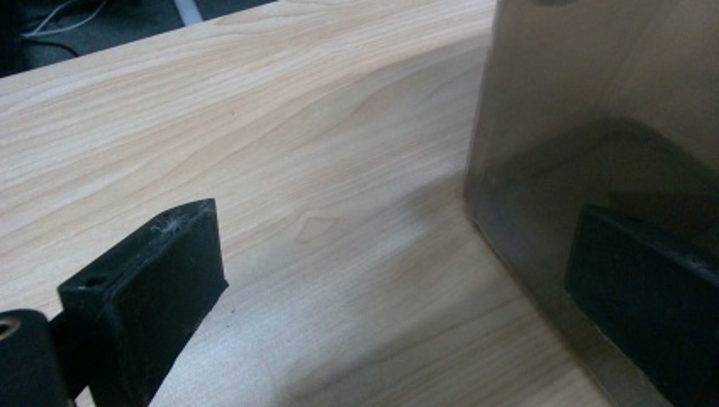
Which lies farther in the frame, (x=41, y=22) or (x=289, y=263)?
(x=41, y=22)

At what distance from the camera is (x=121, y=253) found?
0.065m

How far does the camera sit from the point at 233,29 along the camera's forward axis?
258 mm

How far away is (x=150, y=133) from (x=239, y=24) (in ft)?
0.362

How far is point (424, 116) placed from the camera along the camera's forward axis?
0.681 ft

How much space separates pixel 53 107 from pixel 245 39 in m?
0.122

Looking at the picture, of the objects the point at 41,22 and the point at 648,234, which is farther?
the point at 41,22

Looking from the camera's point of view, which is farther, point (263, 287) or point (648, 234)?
point (263, 287)

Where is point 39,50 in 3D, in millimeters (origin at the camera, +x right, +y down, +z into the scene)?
(-1156, -556, 1322)

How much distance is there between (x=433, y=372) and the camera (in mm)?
134

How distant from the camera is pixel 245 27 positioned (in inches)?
10.23

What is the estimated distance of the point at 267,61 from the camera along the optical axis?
237 mm

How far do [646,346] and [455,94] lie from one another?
6.87 inches

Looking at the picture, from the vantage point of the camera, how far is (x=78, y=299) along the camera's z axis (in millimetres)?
55

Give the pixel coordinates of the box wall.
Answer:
(594, 109)

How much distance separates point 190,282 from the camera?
7.5cm

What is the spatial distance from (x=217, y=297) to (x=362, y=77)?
0.178m

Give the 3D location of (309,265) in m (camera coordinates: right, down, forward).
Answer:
(-0.022, 0.026, 0.159)
